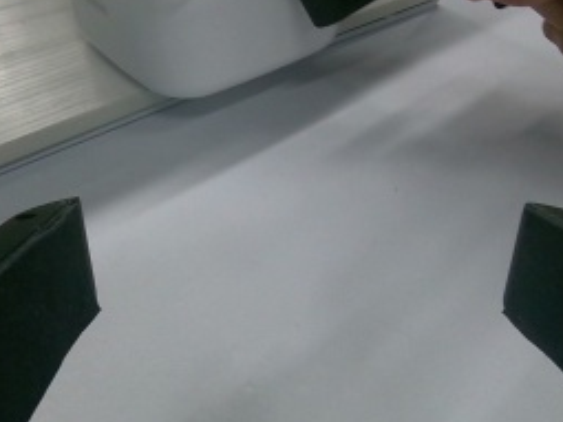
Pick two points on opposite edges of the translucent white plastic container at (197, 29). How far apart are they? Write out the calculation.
True size: about 12.7 cm
Edge pixels: (82, 33), (334, 33)
Apparent size = 334 - 82 = 252 px
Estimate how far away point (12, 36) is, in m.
0.251
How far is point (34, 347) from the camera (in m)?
0.074
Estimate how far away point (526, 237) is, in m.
0.094
